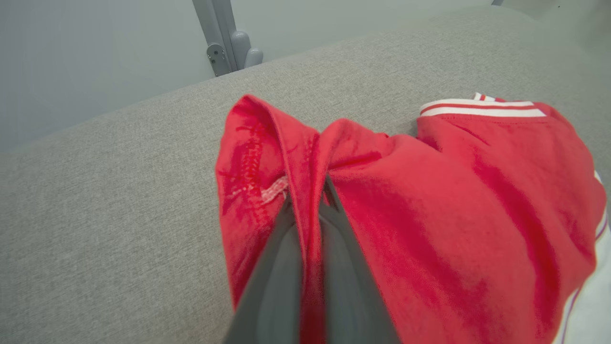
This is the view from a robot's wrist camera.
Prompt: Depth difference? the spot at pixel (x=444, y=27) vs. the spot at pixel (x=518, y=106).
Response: 16.1 cm.

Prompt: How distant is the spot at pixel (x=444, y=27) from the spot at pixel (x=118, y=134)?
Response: 44.1 cm.

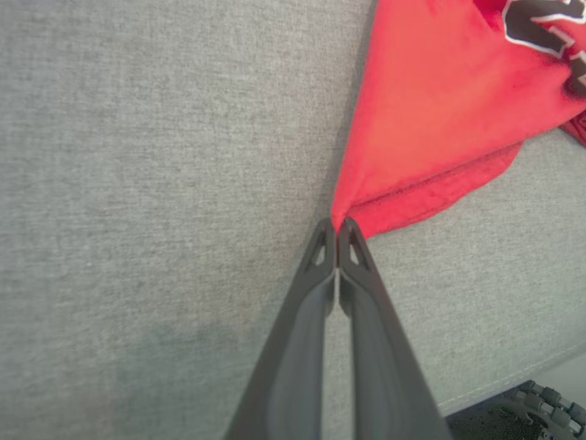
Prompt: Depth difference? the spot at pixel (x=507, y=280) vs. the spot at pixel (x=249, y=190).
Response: 2.9 cm.

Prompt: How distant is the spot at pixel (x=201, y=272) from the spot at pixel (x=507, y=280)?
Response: 15.5 cm.

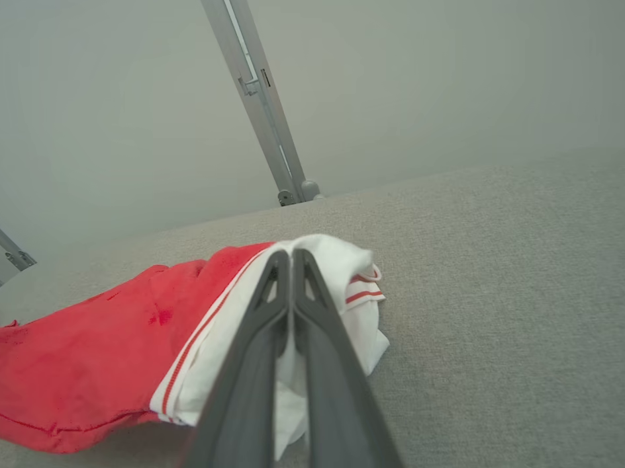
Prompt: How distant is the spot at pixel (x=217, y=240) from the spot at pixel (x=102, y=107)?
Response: 50.5 cm.

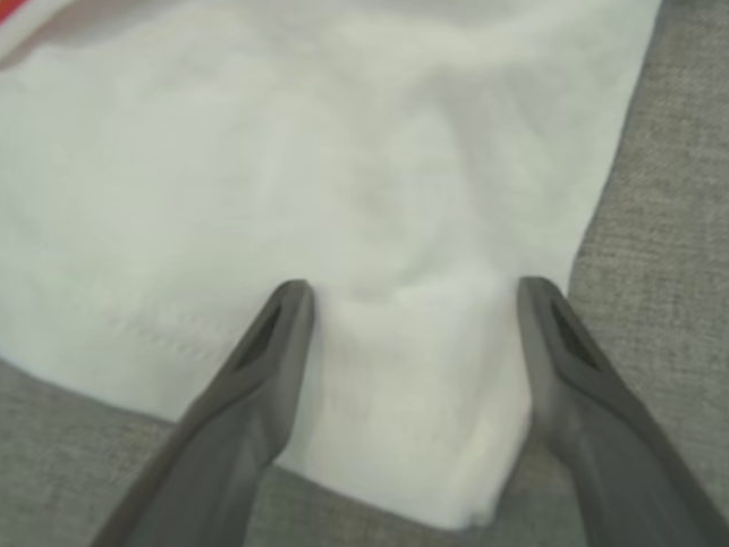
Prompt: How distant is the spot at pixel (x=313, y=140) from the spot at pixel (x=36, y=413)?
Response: 7.2 cm.

